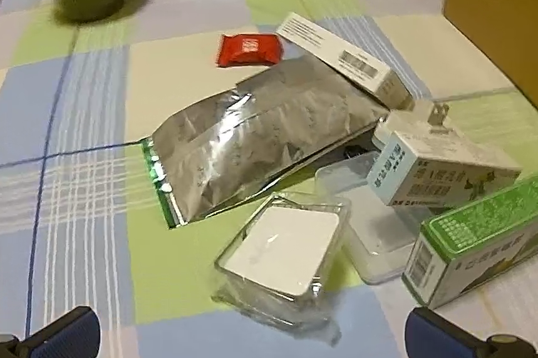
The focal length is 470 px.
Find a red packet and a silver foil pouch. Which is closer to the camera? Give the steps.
Red packet: at (247, 49), depth ≈ 45.0 cm
Silver foil pouch: at (249, 138), depth ≈ 33.0 cm
Compare the depths: 33.0 < 45.0
Closer to the camera: silver foil pouch
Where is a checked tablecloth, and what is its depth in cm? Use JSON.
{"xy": [74, 238], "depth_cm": 31.7}
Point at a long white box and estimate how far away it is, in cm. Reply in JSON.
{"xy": [344, 56], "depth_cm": 36.4}
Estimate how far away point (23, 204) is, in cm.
33.8
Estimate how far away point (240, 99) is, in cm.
33.7
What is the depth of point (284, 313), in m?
0.258
